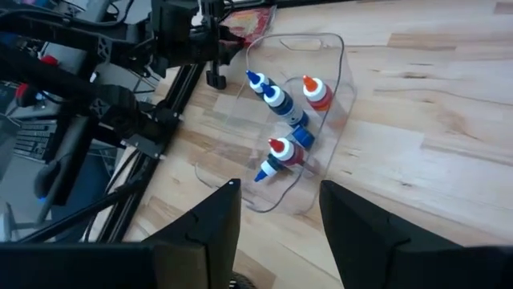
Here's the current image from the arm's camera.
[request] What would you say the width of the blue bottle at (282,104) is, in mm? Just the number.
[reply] 31
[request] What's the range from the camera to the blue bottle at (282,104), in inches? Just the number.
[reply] 15.2
